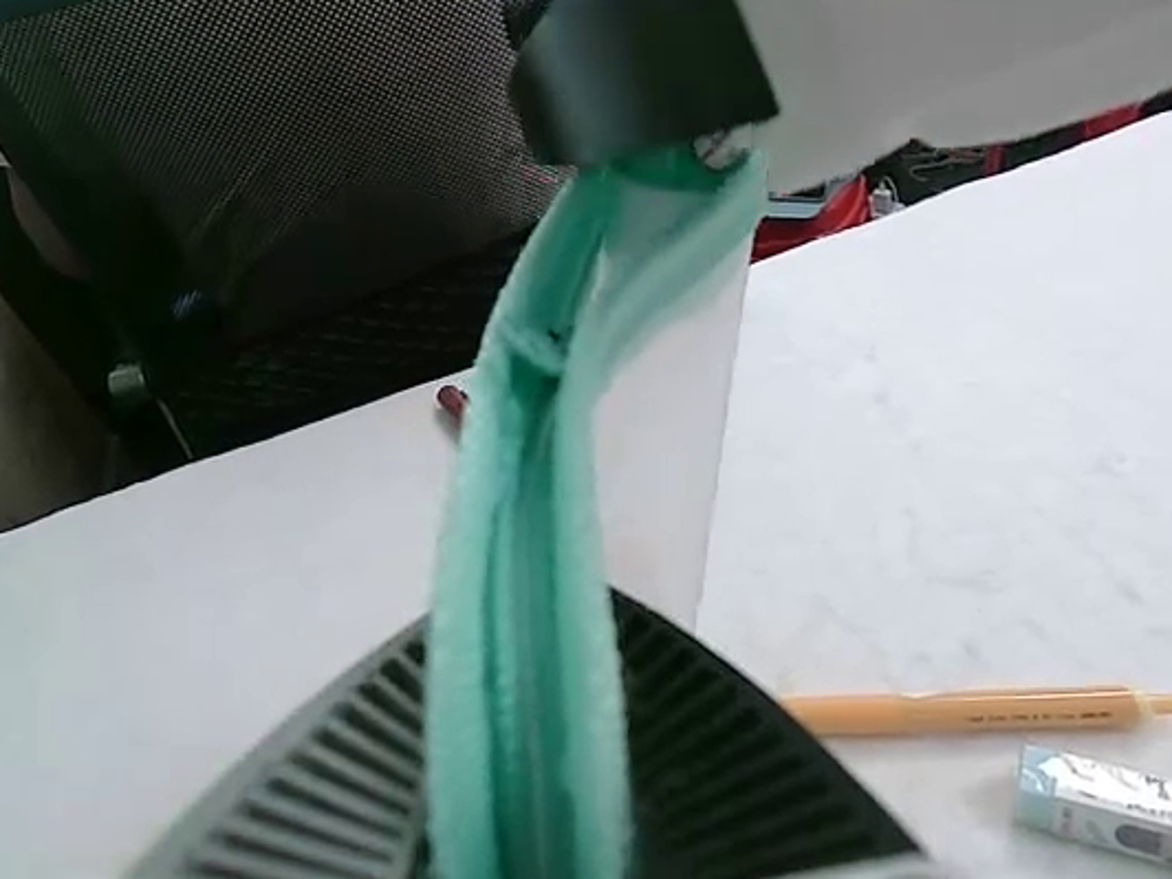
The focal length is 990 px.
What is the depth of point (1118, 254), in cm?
46.8
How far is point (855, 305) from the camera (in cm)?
47.7
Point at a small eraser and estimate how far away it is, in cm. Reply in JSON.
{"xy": [1148, 816], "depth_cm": 23.9}
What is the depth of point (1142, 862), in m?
0.242
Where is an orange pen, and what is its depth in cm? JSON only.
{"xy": [979, 703], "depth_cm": 28.2}
